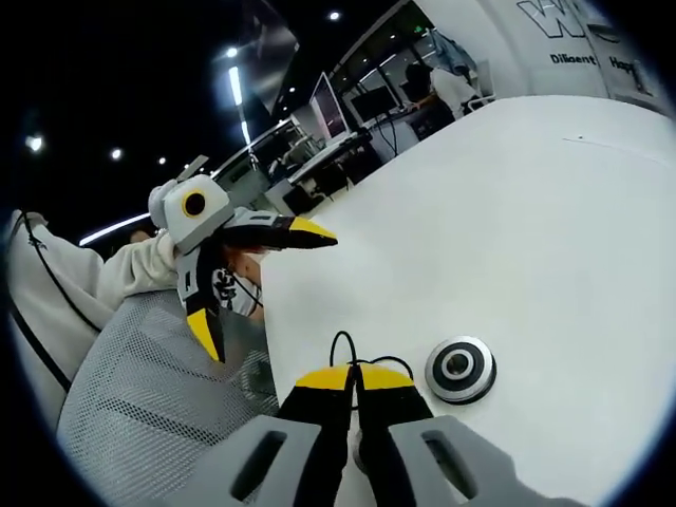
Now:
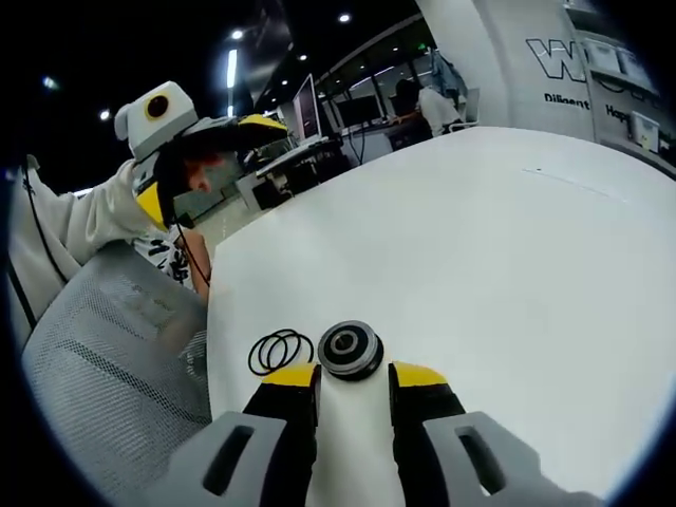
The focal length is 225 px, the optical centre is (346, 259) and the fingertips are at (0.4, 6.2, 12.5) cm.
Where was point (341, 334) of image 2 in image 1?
[452, 354]
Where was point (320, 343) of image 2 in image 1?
[426, 366]
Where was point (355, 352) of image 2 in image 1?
[471, 376]
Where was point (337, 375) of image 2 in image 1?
[449, 401]
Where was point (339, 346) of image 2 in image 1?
[451, 369]
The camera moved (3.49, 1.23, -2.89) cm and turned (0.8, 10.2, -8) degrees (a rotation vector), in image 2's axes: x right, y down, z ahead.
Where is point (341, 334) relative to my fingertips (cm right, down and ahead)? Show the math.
In image 1: (452, 354)
Lens distortion: too large to triangulate
Depth by eye ≈ 14.9 cm
Right of the camera ≈ -0.4 cm
Down from the camera ≈ 5.1 cm
Offset = (right, down, depth) − fingertips = (-0.4, 5.1, 14.9) − (0.4, 6.2, 12.5) = (-0.8, -1.1, 2.4) cm
If I closed now, would that point be between the fingertips? no
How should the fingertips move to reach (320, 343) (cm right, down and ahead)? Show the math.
In image 1: (426, 366)
Lens distortion: too large to triangulate
Depth by eye ≈ 15.0 cm
Right of the camera ≈ -1.9 cm
Down from the camera ≈ 5.9 cm
Offset = (right, down, depth) − fingertips = (-1.9, 5.9, 15.0) − (0.4, 6.2, 12.5) = (-2.3, -0.3, 2.5) cm
If I closed now, would that point be between the fingertips? no
